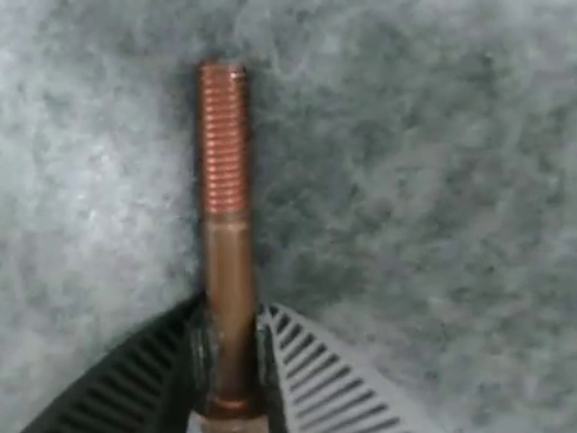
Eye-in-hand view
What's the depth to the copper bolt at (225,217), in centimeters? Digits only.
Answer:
10.4
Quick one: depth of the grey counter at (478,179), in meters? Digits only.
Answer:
0.101
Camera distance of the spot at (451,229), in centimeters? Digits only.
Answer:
10.4
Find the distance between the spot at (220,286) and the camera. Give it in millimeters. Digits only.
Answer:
108
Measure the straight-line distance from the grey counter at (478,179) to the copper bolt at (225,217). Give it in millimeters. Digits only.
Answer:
44
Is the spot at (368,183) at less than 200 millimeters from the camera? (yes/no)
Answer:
Yes
